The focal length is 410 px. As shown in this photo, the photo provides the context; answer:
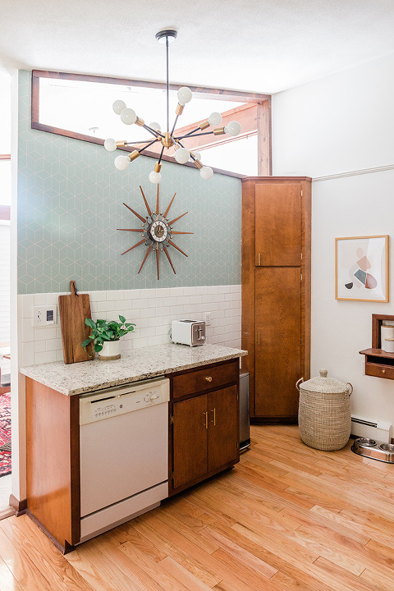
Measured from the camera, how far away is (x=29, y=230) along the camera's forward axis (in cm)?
253

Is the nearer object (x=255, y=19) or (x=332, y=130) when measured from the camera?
(x=255, y=19)

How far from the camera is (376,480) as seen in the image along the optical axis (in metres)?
2.88

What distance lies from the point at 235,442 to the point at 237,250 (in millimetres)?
1798

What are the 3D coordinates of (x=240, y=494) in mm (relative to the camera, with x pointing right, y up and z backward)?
(291, -1317, -2707)

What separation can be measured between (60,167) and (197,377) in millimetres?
1640

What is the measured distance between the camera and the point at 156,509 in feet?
8.38

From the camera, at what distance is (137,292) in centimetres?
314

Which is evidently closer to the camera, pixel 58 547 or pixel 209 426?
pixel 58 547

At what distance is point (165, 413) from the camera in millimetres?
2512

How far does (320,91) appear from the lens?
12.3 feet

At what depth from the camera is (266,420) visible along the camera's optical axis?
3.91m

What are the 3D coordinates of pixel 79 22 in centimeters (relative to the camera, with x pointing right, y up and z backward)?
(-66, 153, -229)

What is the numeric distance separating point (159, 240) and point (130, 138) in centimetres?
112

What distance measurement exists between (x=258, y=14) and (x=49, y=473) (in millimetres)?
2900

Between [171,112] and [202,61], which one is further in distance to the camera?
[171,112]

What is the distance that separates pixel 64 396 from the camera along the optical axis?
6.88 ft

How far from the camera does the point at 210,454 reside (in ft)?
9.17

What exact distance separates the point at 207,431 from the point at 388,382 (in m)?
1.69

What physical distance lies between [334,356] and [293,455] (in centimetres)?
102

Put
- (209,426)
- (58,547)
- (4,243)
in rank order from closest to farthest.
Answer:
(58,547) < (209,426) < (4,243)

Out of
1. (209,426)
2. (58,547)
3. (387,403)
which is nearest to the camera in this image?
(58,547)

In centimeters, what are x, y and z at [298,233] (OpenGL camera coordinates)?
(95, 58, -382)
